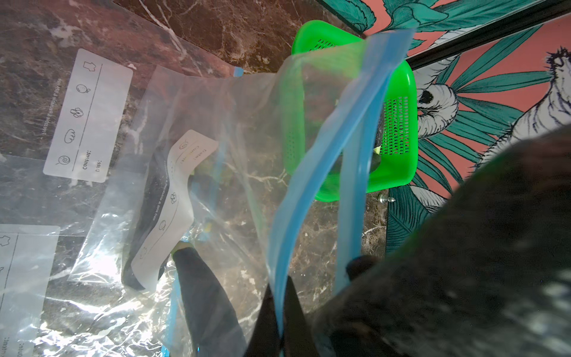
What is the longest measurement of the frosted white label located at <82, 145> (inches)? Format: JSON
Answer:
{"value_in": 5.4}
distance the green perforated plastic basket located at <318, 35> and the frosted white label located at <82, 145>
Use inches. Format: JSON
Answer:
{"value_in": 13.7}
